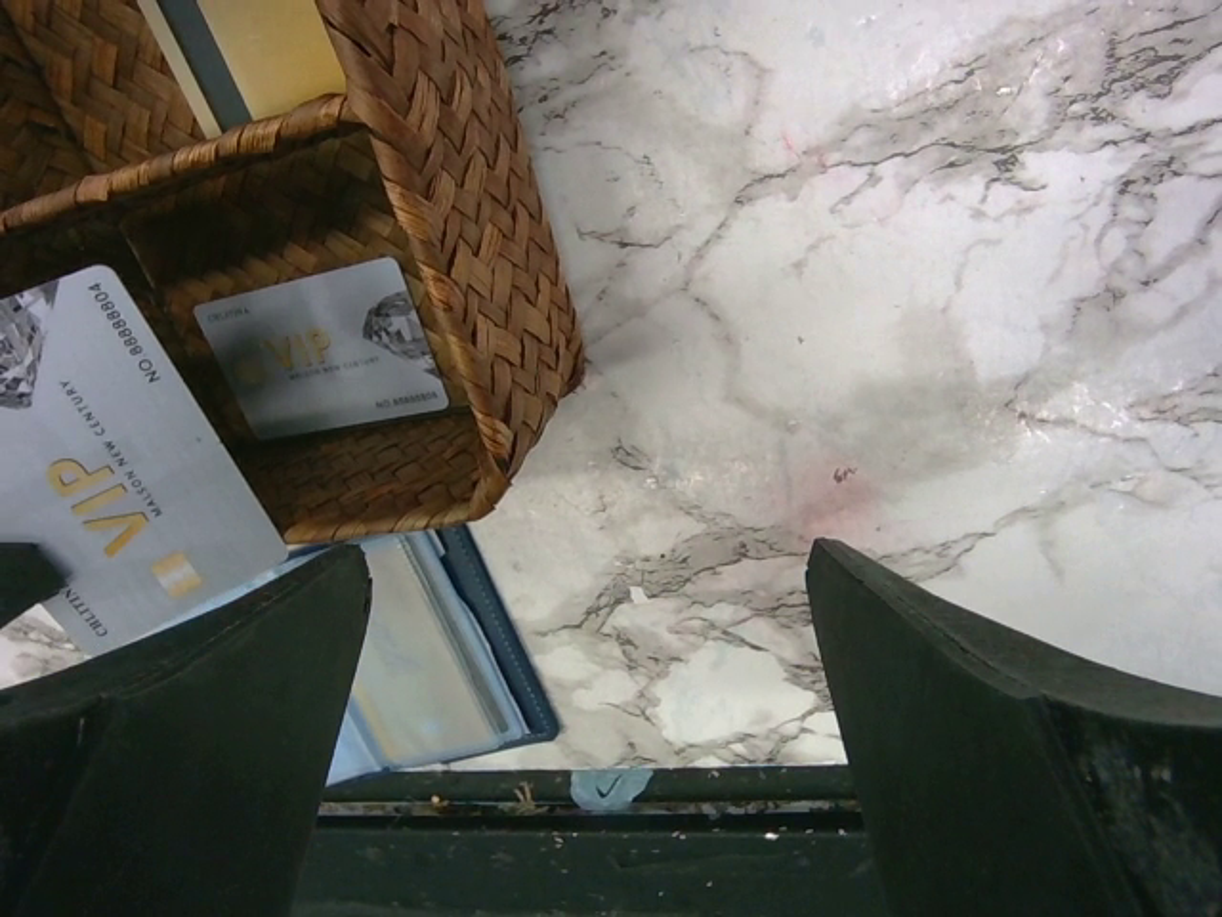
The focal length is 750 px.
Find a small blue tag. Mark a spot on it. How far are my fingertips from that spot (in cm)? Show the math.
Where the fingertips would meet: pixel (585, 562), depth ≈ 14.9 cm
Small blue tag: pixel (621, 786), depth ≈ 31.1 cm
Ahead = object depth - fingertip depth = 31.1 - 14.9 = 16.2 cm
Right of the fingertips ≈ 0.8 cm
Down from the fingertips ≈ 11.5 cm
Total distance = sqrt(ahead^2 + right^2 + down^2) = sqrt(16.2^2 + 0.8^2 + 11.5^2) = 19.9 cm
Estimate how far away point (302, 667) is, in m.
0.116
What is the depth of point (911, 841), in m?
0.098
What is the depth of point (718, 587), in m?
0.256
